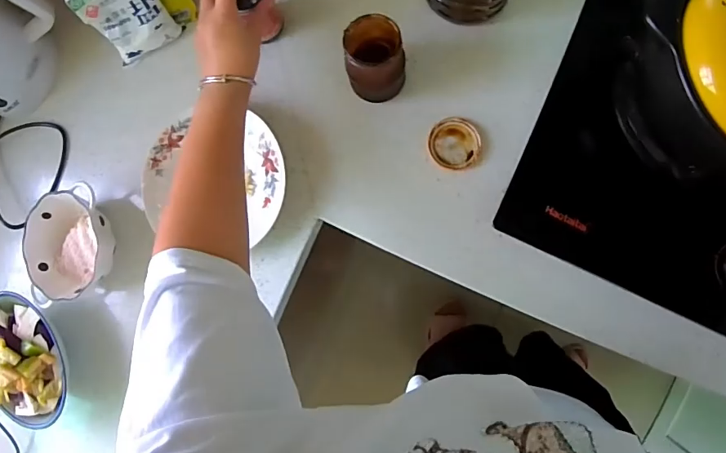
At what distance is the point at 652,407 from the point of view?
119.3cm

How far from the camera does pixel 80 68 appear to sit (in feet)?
1.94

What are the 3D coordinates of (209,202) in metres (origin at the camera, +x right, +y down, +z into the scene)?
(-0.120, -0.017, 0.379)

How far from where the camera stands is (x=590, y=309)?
0.52 metres

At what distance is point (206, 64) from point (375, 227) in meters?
0.25

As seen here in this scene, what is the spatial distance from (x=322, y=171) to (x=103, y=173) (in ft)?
0.96

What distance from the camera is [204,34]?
1.400 feet

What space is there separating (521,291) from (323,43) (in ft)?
1.18

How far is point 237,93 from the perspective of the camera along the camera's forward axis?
0.44 metres

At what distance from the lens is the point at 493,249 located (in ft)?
1.75

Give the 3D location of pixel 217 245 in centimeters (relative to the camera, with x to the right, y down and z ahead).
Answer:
(-10.9, 1.5, 36.7)

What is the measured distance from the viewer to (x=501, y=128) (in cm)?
53.4

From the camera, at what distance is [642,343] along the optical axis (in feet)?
1.68

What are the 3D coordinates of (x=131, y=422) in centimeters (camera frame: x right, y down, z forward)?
(-12.9, 10.7, 24.1)

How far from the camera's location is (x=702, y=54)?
34.6 centimetres

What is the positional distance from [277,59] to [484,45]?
0.24 metres
